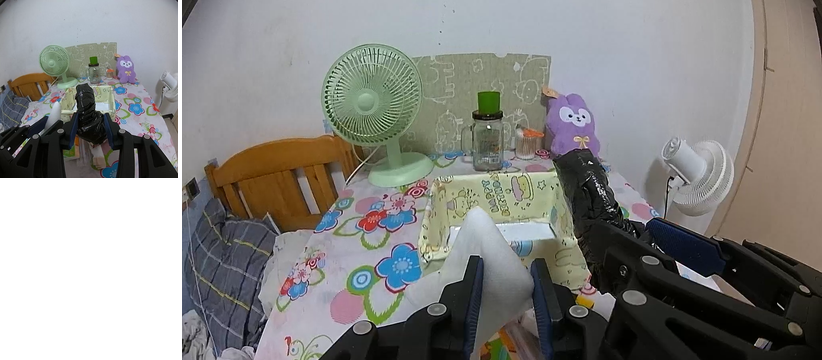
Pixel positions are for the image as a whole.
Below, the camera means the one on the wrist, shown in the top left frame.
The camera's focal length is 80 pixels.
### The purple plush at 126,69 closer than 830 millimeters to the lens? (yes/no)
Yes

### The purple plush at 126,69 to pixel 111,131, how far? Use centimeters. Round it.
55 centimeters

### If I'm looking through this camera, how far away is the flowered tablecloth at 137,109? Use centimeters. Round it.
33 centimeters

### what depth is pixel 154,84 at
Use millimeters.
668 millimeters

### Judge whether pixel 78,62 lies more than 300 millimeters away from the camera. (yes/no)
Yes

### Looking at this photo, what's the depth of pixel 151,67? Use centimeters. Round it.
60 centimeters

